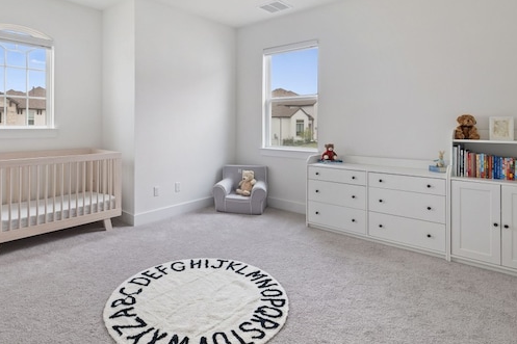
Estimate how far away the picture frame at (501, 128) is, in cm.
262.5
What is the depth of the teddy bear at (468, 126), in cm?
277.0
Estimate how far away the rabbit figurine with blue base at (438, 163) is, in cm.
297.9
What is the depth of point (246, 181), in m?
4.254
